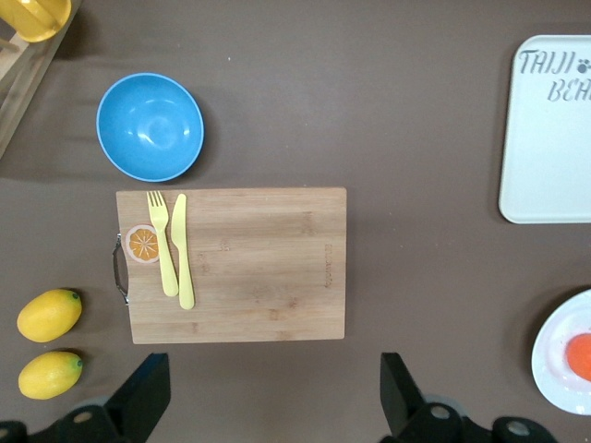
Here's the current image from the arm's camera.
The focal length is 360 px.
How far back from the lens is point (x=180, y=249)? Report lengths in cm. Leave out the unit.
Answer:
52.3
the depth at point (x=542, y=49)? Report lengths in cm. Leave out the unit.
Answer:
49.9
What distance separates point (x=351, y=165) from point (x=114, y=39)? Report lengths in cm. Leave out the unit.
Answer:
36.7
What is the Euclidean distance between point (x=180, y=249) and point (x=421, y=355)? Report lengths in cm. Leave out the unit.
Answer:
42.1
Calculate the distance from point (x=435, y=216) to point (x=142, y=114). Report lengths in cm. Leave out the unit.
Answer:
44.7
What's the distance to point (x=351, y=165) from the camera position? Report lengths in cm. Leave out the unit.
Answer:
52.4
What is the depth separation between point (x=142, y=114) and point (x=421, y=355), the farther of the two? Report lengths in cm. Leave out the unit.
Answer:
10.0
